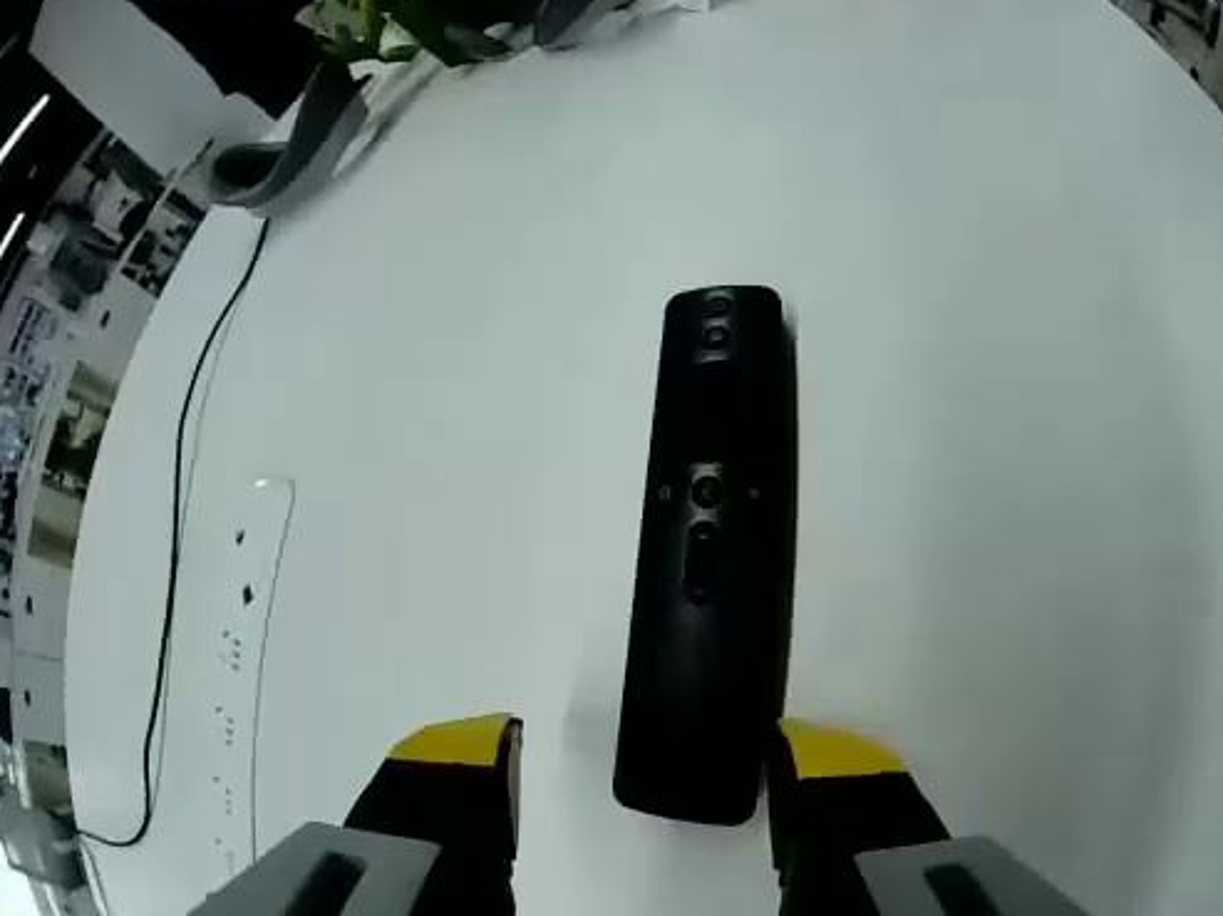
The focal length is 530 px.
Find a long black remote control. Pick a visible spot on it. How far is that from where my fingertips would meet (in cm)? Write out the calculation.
Where the fingertips would meet: pixel (638, 661), depth ≈ 12.4 cm
Long black remote control: pixel (713, 579), depth ≈ 12.4 cm
Ahead = object depth − fingertip depth = 12.4 − 12.4 = 0.0 cm
Right of the fingertips ≈ 1.8 cm
Down from the fingertips ≈ -2.1 cm
Straight-line distance = √(ahead² + right² + down²) = √(0.0² + 1.8² + (-2.1)²) = 2.8 cm
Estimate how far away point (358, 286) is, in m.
0.24
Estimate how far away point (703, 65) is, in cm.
22.9
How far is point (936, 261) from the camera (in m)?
0.15
